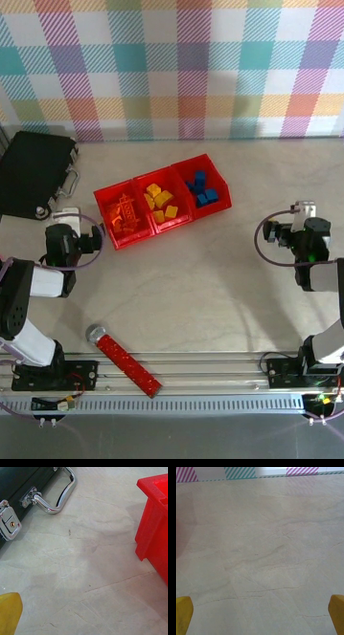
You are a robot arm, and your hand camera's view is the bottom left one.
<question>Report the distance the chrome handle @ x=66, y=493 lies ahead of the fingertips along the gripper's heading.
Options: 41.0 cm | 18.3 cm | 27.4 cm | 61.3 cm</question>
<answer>18.3 cm</answer>
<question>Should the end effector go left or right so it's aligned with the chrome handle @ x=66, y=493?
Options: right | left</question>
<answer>left</answer>
